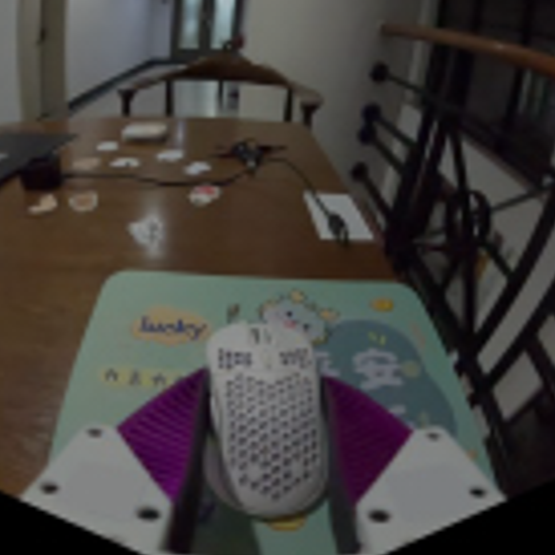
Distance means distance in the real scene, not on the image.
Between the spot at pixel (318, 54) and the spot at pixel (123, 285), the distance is 55.8 in.
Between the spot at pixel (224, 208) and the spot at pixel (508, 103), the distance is 182.2 in.
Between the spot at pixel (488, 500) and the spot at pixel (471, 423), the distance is 6.4 in.
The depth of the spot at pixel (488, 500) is 2.5 in.
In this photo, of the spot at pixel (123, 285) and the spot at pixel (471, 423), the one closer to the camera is the spot at pixel (471, 423).
